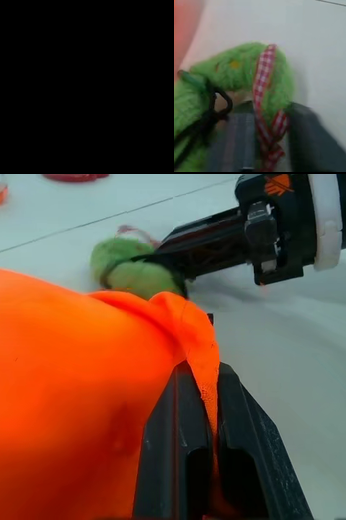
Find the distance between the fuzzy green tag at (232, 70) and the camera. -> 10.3 cm
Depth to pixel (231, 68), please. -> 10.3 cm
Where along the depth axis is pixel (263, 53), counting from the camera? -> 10.0 cm
